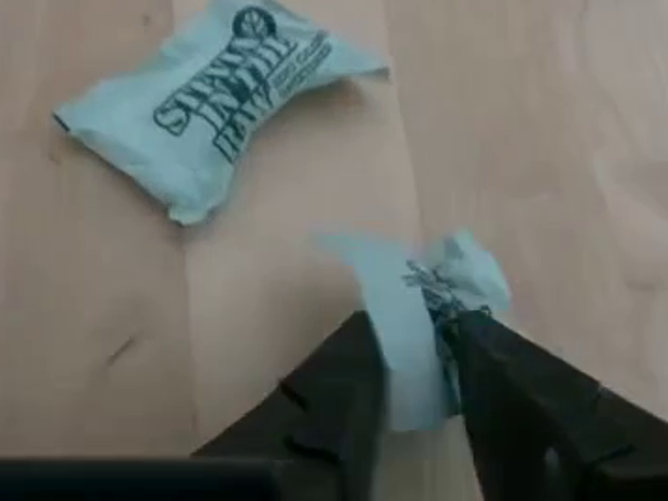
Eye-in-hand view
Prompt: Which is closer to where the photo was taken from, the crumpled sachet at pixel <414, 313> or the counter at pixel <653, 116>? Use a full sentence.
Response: Comparing the crumpled sachet at pixel <414, 313> with the counter at pixel <653, 116>, the nearer to the camera is the crumpled sachet.

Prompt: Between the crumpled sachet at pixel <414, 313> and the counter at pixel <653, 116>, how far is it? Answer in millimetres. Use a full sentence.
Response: The straight-line distance between the counter at pixel <653, 116> and the crumpled sachet at pixel <414, 313> is 98mm.

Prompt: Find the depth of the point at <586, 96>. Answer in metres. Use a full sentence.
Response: The point at <586, 96> appears at a camera distance of 0.149m.

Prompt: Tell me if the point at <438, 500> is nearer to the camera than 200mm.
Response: Yes.

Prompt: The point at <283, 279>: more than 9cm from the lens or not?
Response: Yes.

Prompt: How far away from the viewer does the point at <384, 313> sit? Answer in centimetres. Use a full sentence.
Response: From the lens, the point at <384, 313> is about 10.1cm away.

